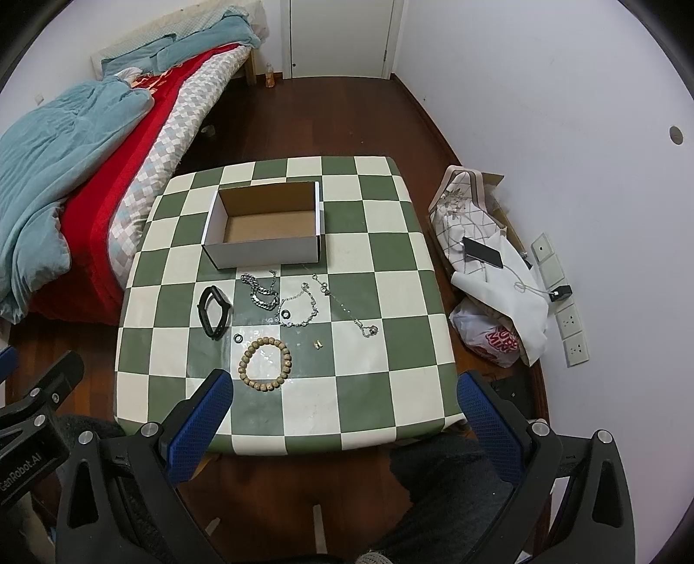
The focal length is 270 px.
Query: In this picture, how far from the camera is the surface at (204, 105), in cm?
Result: Close to 74.5 cm.
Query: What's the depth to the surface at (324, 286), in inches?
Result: Approximately 16.5 in.
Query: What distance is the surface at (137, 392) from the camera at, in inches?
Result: The surface at (137, 392) sits about 12.4 in away.
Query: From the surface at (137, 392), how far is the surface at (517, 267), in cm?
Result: My estimate is 103.7 cm.
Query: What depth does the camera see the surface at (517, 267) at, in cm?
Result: Its depth is about 75.1 cm.
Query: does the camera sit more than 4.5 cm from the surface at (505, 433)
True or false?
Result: True.
